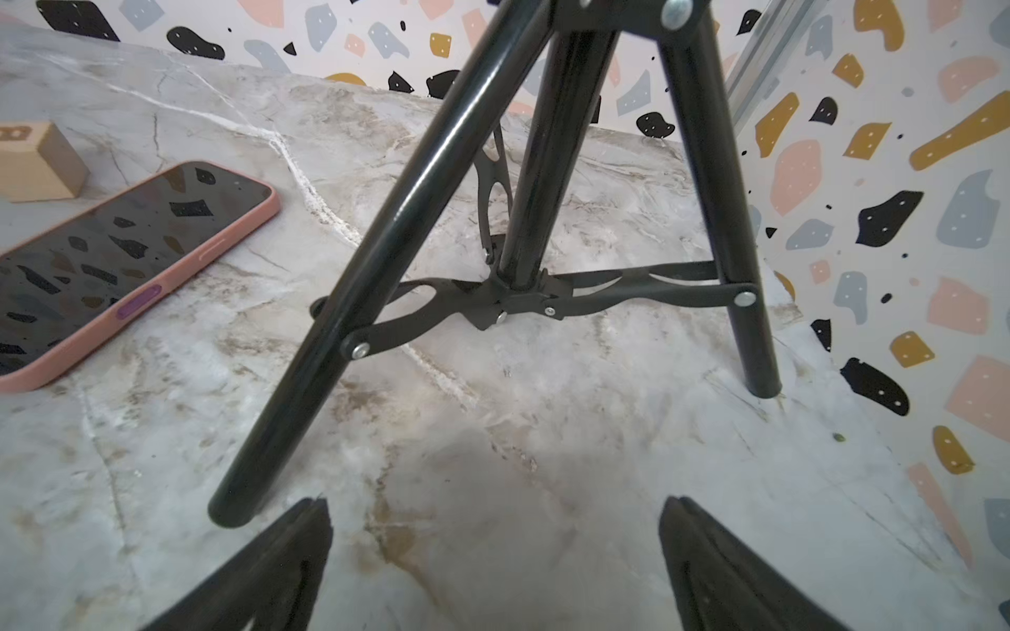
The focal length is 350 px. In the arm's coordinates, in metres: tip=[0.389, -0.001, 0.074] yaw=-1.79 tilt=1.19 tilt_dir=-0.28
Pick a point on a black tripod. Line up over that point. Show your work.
Black tripod: at (383, 263)
Spot straight below the gripper: (476, 557)
Gap right in the picture ≈ -0.040 m
Gap up in the picture ≈ 0.058 m
Picture right, in the arm's axes = (cos(yaw), sin(yaw)) = (cos(-1.79), sin(-1.79)) = (-0.217, -0.976)
Picture up, in the arm's axes = (-sin(yaw), cos(yaw)) = (0.976, -0.217)
Move = gap right * picture right + gap up * picture up = -0.040 * (-0.217, -0.976) + 0.058 * (0.976, -0.217) = (0.065, 0.026) m
Target = tip + move = (0.389, -0.001) + (0.065, 0.026) = (0.454, 0.025) m
Length of the move = sqrt(0.065^2 + 0.026^2) = 0.070 m
Already lined up (within 0.02 m)? 0.070 >= 0.02, so no
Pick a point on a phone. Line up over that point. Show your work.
Phone: at (125, 263)
Spot straight below the gripper: (476, 557)
Gap right in the picture ≈ -0.187 m
Gap up in the picture ≈ 0.111 m
Picture right, in the arm's axes = (cos(yaw), sin(yaw)) = (cos(-1.79), sin(-1.79)) = (-0.217, -0.976)
Picture up, in the arm's axes = (-sin(yaw), cos(yaw)) = (0.976, -0.217)
Move = gap right * picture right + gap up * picture up = -0.187 * (-0.217, -0.976) + 0.111 * (0.976, -0.217) = (0.149, 0.158) m
Target = tip + move = (0.389, -0.001) + (0.149, 0.158) = (0.538, 0.157) m
Length of the move = sqrt(0.149^2 + 0.158^2) = 0.217 m
Already lined up (within 0.02 m)? 0.217 >= 0.02, so no
